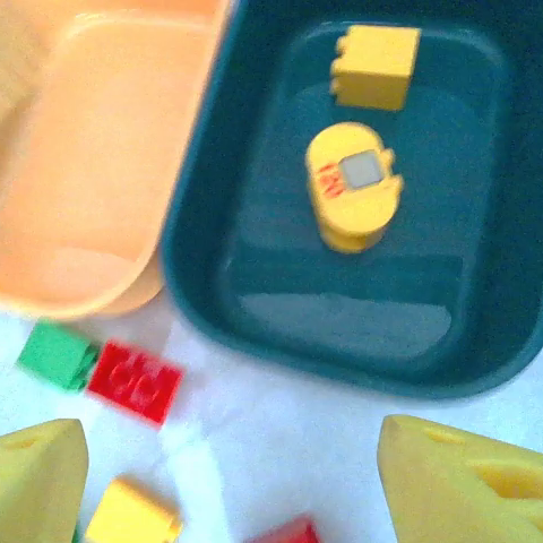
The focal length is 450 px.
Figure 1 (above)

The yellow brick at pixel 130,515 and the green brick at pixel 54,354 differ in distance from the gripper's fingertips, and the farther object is the green brick.
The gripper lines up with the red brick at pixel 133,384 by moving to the left.
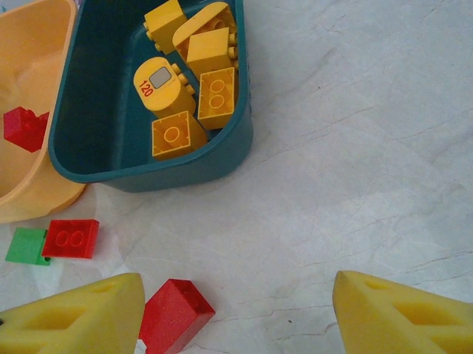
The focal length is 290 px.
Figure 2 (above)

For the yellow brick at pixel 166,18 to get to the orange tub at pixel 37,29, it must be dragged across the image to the left.
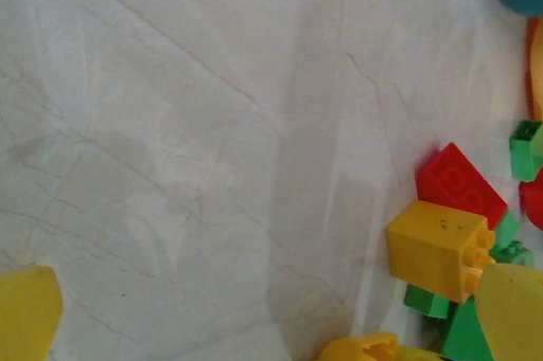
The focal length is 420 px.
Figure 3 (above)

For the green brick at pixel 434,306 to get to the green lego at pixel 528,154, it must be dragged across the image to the right.
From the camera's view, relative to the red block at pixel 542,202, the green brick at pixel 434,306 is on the left.
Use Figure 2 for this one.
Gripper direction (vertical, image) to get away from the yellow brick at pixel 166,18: down.
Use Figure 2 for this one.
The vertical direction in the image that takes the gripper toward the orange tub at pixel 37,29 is up.
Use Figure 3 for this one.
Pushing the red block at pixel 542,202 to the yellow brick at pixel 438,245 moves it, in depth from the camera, closer
